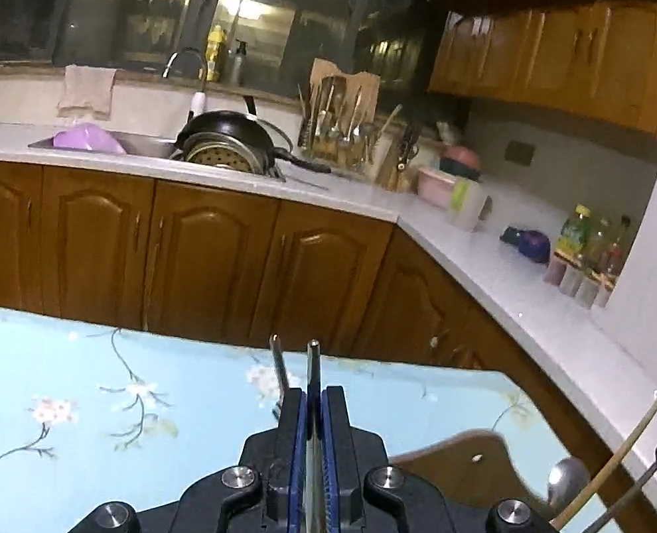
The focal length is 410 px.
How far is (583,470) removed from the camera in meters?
0.187

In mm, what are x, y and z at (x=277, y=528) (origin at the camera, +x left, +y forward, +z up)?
(9, 63, -47)

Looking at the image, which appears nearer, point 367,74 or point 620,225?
point 620,225

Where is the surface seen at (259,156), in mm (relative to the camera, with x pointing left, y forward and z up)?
(205, 1191, 332)

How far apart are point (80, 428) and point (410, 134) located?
1469 millimetres

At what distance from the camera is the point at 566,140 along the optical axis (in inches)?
49.37

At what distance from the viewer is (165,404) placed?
1.171ft

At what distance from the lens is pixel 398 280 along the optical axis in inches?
45.80

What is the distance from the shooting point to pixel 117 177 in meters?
1.001

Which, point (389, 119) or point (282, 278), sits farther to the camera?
point (389, 119)

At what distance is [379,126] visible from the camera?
1481 millimetres

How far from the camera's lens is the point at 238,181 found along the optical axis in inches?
42.98

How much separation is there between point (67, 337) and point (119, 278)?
2.613 feet

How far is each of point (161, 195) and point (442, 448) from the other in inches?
41.77

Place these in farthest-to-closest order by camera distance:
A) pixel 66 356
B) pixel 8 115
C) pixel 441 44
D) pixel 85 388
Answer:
pixel 441 44, pixel 8 115, pixel 66 356, pixel 85 388

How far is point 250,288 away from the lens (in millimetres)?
1229

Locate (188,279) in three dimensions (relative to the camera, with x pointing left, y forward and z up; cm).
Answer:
(41.6, 116.9, -3.5)

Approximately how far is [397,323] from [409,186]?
28.63 inches

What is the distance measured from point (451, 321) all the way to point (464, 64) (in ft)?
3.682

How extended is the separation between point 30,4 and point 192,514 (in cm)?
214.2

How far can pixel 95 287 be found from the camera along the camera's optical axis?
1.107 metres

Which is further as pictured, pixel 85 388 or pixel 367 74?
pixel 367 74

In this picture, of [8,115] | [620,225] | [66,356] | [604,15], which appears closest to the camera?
[66,356]
